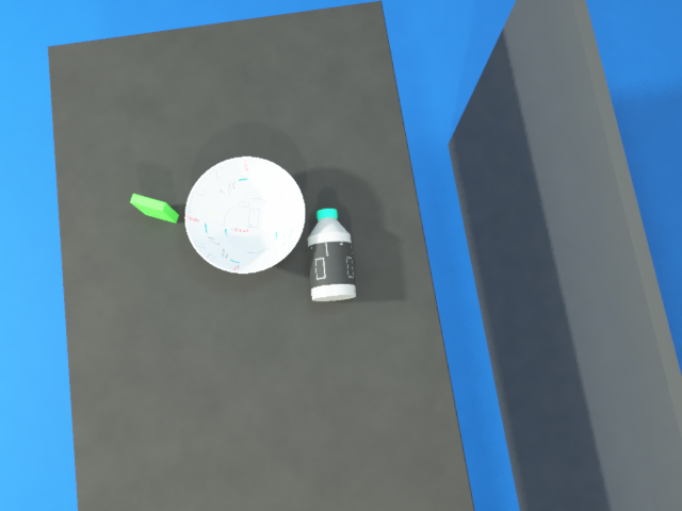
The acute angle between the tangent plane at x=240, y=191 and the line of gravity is 36 degrees.
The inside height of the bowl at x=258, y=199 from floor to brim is 69mm.
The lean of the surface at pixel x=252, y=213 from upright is 90 degrees.
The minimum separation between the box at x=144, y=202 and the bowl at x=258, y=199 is 32mm.
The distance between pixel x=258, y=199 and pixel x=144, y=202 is 168mm.
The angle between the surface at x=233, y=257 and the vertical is 35 degrees.
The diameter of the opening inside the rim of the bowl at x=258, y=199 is 166mm.
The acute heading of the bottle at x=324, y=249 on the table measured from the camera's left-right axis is 85 degrees.
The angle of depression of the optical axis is 79 degrees.
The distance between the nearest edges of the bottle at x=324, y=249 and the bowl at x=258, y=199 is 19mm.
